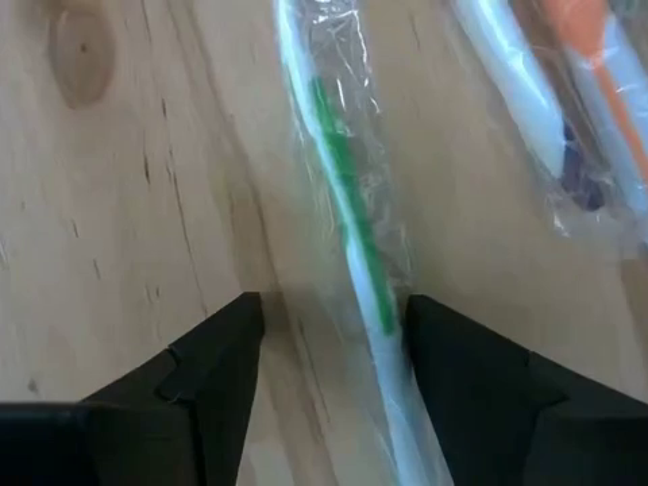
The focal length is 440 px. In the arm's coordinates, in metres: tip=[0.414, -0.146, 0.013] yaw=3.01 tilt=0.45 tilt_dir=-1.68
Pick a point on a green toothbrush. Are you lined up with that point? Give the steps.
Green toothbrush: pixel (348, 231)
Going straight down, the gripper lands at: (335, 323)
Gap right in the picture ≈ 0.003 m
Gap up in the picture ≈ 0.022 m
Picture right, in the arm's axes = (cos(yaw), sin(yaw)) = (cos(3.01), sin(3.01)) = (-0.991, 0.131)
Picture up, in the arm's axes = (-sin(yaw), cos(yaw)) = (-0.131, -0.991)
Move = gap right × picture right + gap up × picture up = 0.003 × (-0.991, 0.131) + 0.022 × (-0.131, -0.991) = (-0.006, -0.021) m
Target = tip + move = (0.414, -0.146) + (-0.006, -0.021) = (0.408, -0.167) m
Length of the move = √((-0.006)² + (-0.021)²) = 0.022 m
Lined up (within 0.02 m)? 0.022 ≥ 0.02, so no
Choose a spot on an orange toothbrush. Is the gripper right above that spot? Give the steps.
Orange toothbrush: pixel (629, 149)
Going straight down, the gripper lands at: (335, 323)
Gap right in the picture ≈ 0.071 m
Gap up in the picture ≈ 0.042 m
Picture right, in the arm's axes = (cos(yaw), sin(yaw)) = (cos(3.01), sin(3.01)) = (-0.991, 0.131)
Picture up, in the arm's axes = (-sin(yaw), cos(yaw)) = (-0.131, -0.991)
Move = gap right × picture right + gap up × picture up = 0.071 × (-0.991, 0.131) + 0.042 × (-0.131, -0.991) = (-0.076, -0.032) m
Target = tip + move = (0.414, -0.146) + (-0.076, -0.032) = (0.338, -0.178) m
Length of the move = √((-0.076)² + (-0.032)²) = 0.082 m
Lined up (within 0.02 m)? 0.082 ≥ 0.02, so no
